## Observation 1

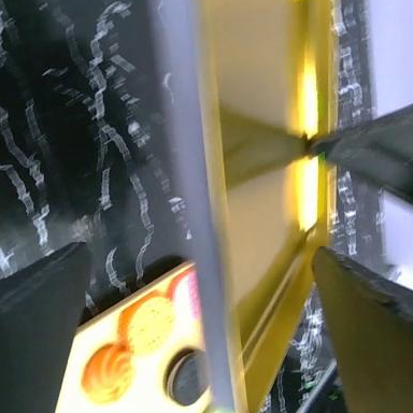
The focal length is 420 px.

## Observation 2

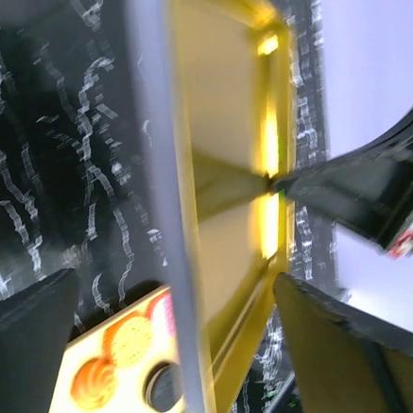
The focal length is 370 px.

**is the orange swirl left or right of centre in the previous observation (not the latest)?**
left

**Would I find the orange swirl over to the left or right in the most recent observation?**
left

